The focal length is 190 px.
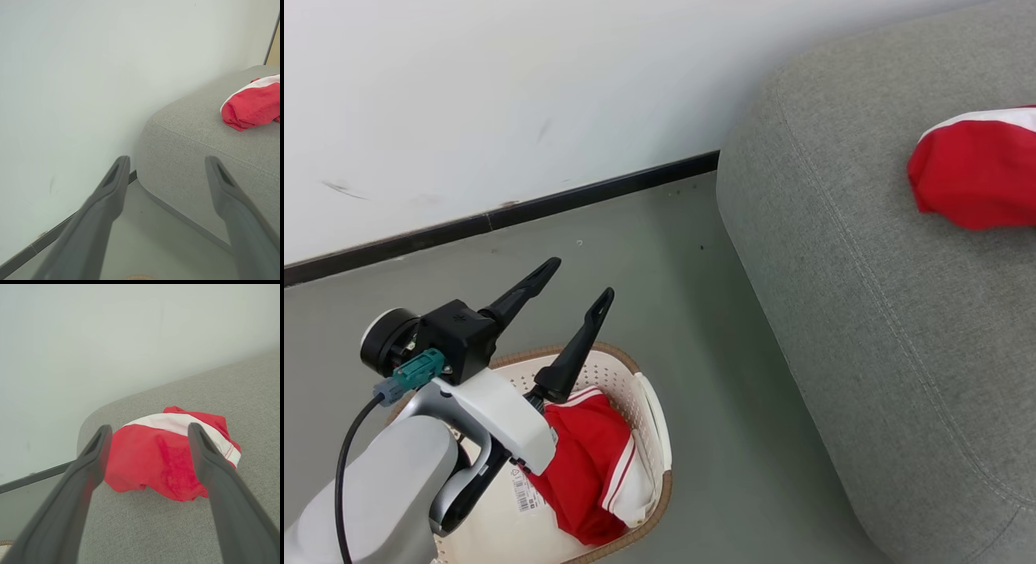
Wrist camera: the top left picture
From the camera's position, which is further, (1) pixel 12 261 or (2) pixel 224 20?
(2) pixel 224 20

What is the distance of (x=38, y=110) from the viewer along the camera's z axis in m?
0.417

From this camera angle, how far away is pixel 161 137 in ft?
1.561

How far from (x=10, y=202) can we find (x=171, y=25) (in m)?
0.628

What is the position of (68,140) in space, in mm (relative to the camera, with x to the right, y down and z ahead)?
(-172, -1, 496)

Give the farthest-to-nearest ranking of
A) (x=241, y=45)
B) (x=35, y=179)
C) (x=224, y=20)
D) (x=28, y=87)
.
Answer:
1. (x=241, y=45)
2. (x=224, y=20)
3. (x=35, y=179)
4. (x=28, y=87)

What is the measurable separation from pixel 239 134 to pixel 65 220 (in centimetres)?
54.7

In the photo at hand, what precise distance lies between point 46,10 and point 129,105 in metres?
0.302

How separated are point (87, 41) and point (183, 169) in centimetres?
35.6

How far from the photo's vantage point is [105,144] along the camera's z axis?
591 millimetres

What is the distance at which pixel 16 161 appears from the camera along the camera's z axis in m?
0.430

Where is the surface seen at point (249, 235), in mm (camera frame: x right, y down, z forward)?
(36, 32, 58)

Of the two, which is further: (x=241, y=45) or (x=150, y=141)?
(x=241, y=45)

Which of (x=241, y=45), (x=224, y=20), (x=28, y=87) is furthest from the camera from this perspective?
(x=241, y=45)

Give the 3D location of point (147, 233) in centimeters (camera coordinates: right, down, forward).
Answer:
(2.3, 28.6, 59.1)

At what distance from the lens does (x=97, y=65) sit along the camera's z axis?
463 millimetres

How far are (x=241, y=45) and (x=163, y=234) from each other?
1.088 meters

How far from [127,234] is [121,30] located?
1.853 ft

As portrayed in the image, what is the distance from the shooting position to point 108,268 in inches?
20.30

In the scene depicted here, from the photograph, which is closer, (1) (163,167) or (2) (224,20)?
(1) (163,167)

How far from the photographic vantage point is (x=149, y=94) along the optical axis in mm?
634

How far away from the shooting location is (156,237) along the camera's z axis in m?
0.578

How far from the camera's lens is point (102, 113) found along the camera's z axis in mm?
533
